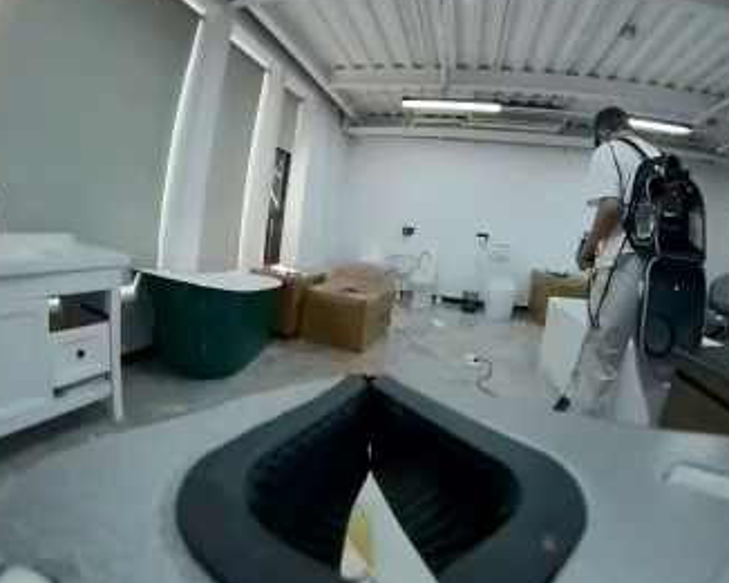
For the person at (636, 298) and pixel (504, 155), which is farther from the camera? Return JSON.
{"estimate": "pixel (504, 155)"}

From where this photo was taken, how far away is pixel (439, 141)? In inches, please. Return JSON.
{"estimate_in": 156.6}

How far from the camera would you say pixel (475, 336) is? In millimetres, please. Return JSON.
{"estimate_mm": 3133}

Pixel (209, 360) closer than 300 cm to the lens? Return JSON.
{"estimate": true}

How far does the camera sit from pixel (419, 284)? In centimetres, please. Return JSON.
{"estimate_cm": 391.2}

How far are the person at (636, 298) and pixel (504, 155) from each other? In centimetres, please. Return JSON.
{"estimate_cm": 333.7}

